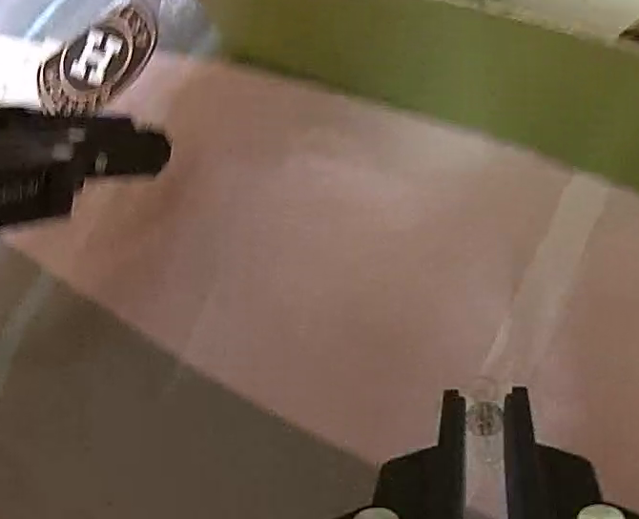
### What distance is the surface at [593, 60] from the camera at?
The distance between the lens and the surface at [593, 60] is 14.6 centimetres.

### The surface at [107, 243] is how far from the camera?
The surface at [107, 243] sits 26.3 centimetres from the camera.

### How far does the camera sit from the surface at [422, 238]?
Seen from the camera, the surface at [422, 238] lies at a depth of 21.0 centimetres.

### How much deeper does the surface at [597, 189] sit in the image than the surface at [560, 408]?
Seen from the camera, the surface at [597, 189] lies further off than the surface at [560, 408] by about 2.5 centimetres.

### If I drew a straight line from the surface at [560, 408] to the surface at [422, 238], how long would it be?
The surface at [560, 408] and the surface at [422, 238] sit about 7.8 centimetres from each other.

